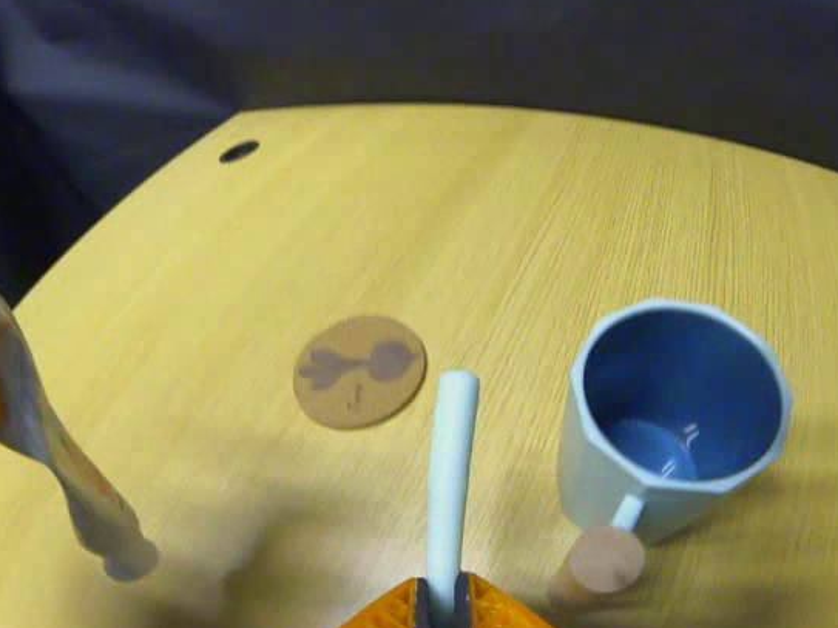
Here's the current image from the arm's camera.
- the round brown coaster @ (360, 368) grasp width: 8.7 centimeters
